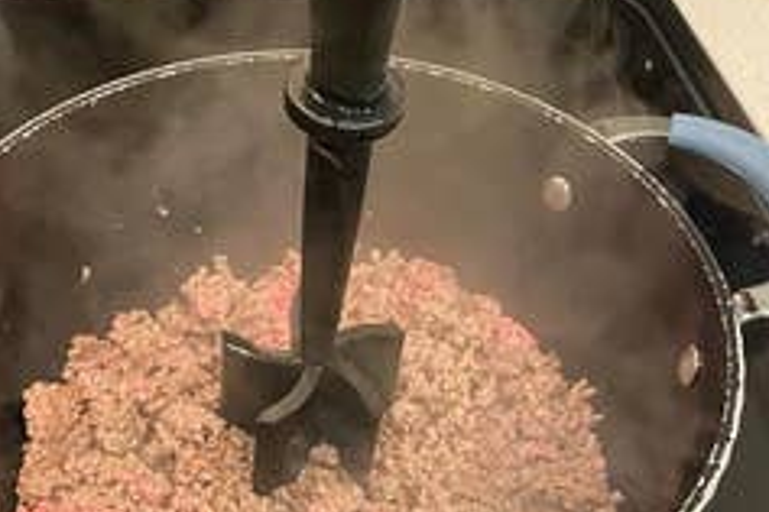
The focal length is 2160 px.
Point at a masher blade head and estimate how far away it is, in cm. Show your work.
Location: (313, 403)
Opposite edges: (231, 422), (397, 374)
Span in the image = sqrt((397 - 231)^2 + (422 - 374)^2) = 173 px
True span ≈ 5.9 cm
Distance from the camera = focal length * true span / span in the image = 2160 * 5.9 / 173 = 73.7 cm
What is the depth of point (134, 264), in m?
0.851
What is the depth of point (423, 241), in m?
0.866
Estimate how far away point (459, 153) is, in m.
0.816
